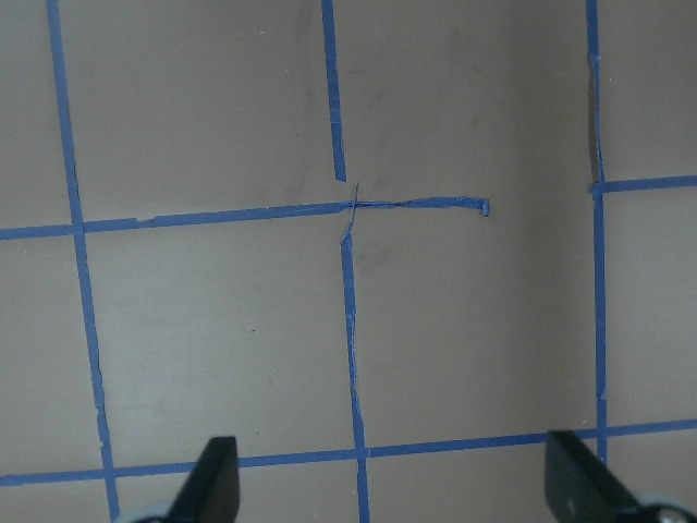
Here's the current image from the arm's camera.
The photo places the spot at pixel (x=279, y=298) at a depth of 19 inches.
The spot at pixel (x=71, y=356) appears at a camera distance of 19 inches.
Of the spot at pixel (x=439, y=400) and the spot at pixel (x=219, y=453), the one sitting further away is the spot at pixel (x=439, y=400).
Between the spot at pixel (x=418, y=148) and the spot at pixel (x=162, y=165), the distance is 9 inches.
The estimated depth of the spot at pixel (x=256, y=493) from the camera is 20 inches.
The camera depth at the spot at pixel (x=162, y=165) is 18 inches.
The spot at pixel (x=256, y=493) and the spot at pixel (x=439, y=400) sit about 8 inches from each other.
